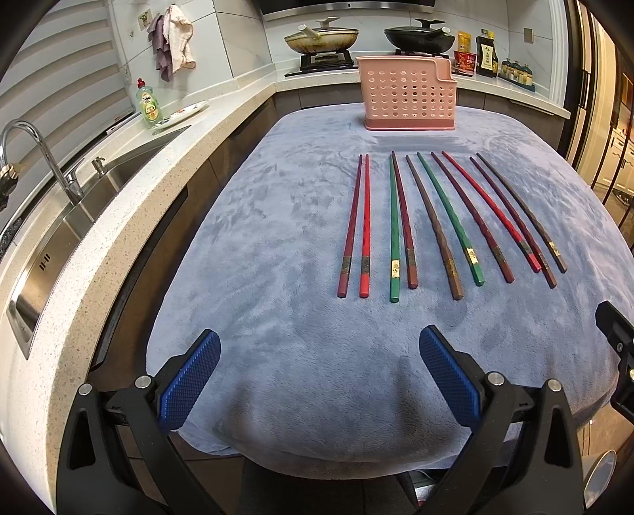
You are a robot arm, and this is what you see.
1. distance from camera to the point at (274, 130), in inches?
Around 20 inches
2. How far would I have to move to get from the point at (195, 226) to the point at (174, 252) in a straight line, in inches?
Around 3 inches
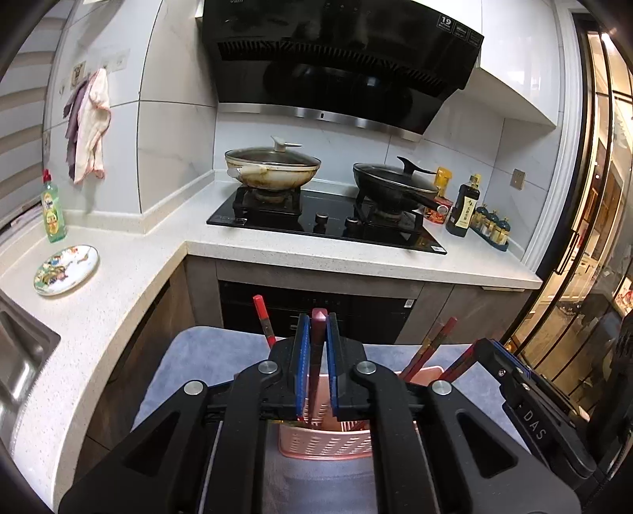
3. distance from camera to the point at (401, 113), in inches?
Around 33 inches
4. How far would I have to move to get from the point at (218, 341) to the point at (367, 270) in a straight line, in inches?
Around 16 inches
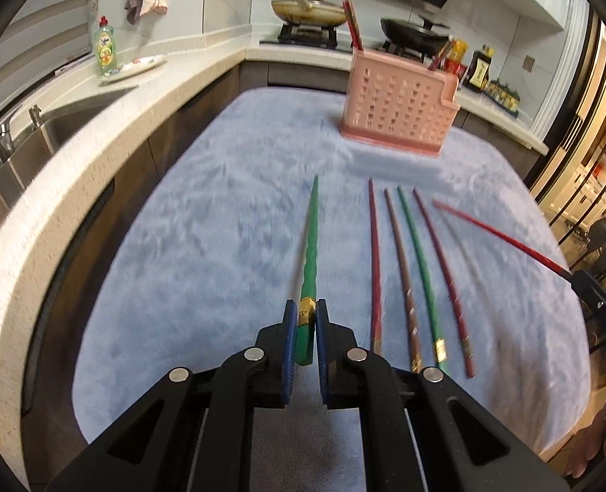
5. distance from camera to the point at (187, 84), in inches?
Around 13 inches
6. How far would I have to move to get from the point at (502, 246) to the point at (463, 150) in a straight line, in inches?
Around 10 inches
